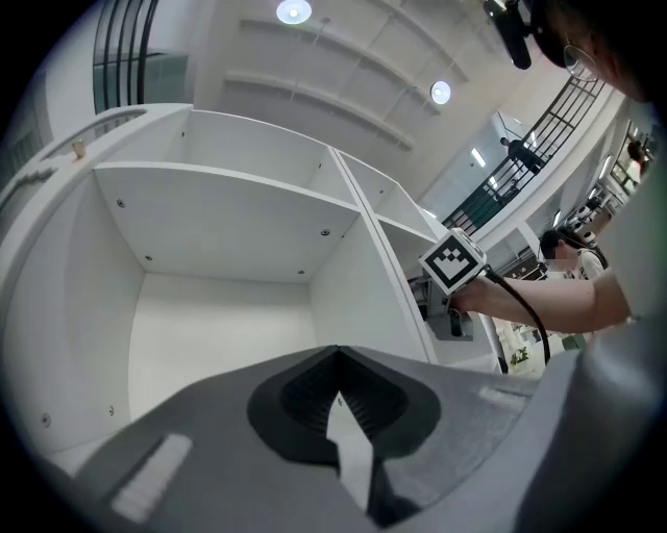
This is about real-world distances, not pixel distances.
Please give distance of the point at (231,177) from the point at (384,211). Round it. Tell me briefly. They're about 21 inches apart.
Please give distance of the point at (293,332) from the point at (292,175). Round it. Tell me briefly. They're about 17 inches apart.
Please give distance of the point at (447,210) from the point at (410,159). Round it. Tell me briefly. They're about 66 inches apart.
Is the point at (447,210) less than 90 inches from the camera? No
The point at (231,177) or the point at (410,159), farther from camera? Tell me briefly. The point at (410,159) is deeper.
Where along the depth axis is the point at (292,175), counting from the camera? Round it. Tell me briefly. Depth: 17 inches.
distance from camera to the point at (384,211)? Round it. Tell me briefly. That's 22 inches.
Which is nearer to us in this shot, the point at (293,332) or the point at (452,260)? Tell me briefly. The point at (452,260), it seems.
